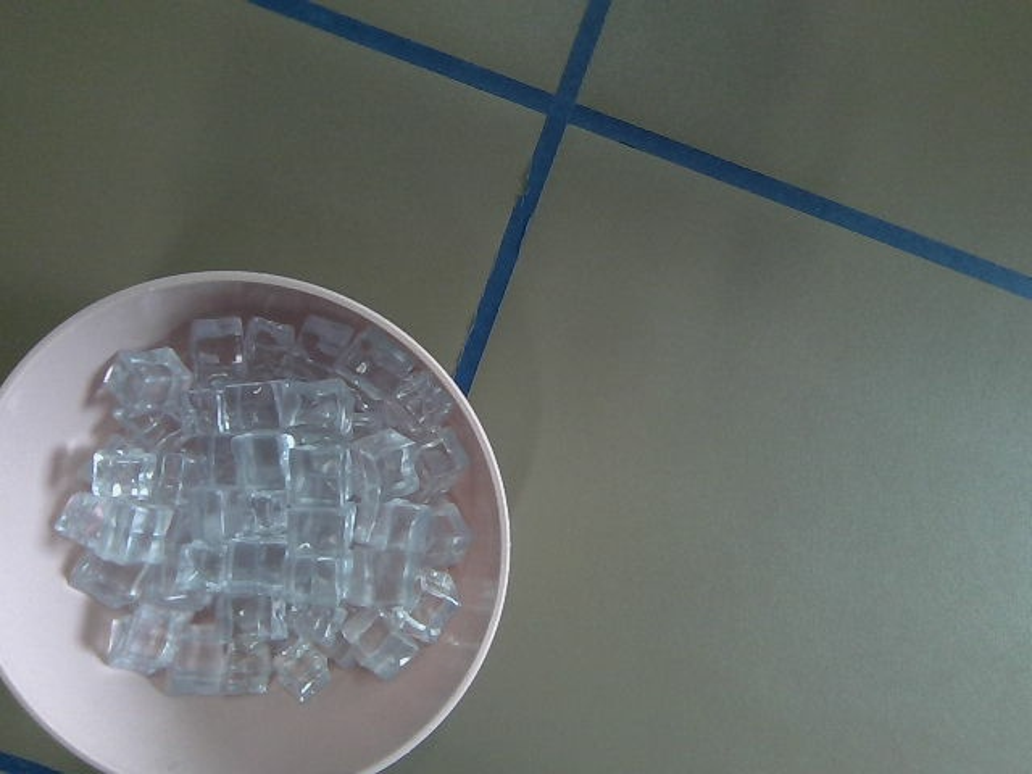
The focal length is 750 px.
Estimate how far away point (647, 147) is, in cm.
36.0
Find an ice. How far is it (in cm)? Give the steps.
Position in the image: (302, 669)
Edges: (284, 651), (321, 689)
Size in the image = sqrt((321 - 284)**2 + (689 - 651)**2) = 53 px
Physical size ~ 2.4 cm
Distance from the camera = focal length * physical size / size in the image = 750 * 2.4 / 53 = 34.0 cm
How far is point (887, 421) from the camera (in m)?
0.374
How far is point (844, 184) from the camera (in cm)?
36.3
